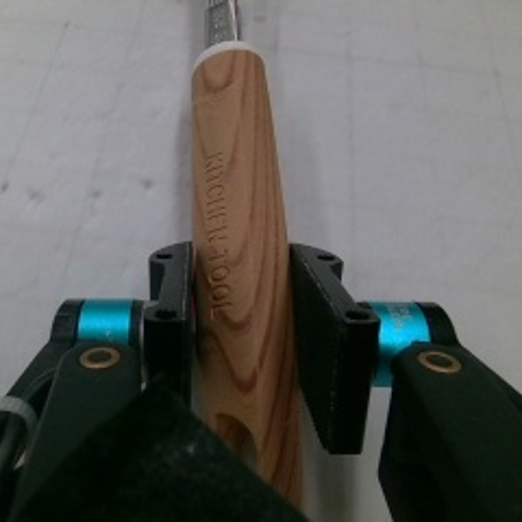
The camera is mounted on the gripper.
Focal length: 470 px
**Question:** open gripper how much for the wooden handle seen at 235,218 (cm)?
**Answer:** 1.7 centimeters

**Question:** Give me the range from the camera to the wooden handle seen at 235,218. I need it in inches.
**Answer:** 3.5 inches

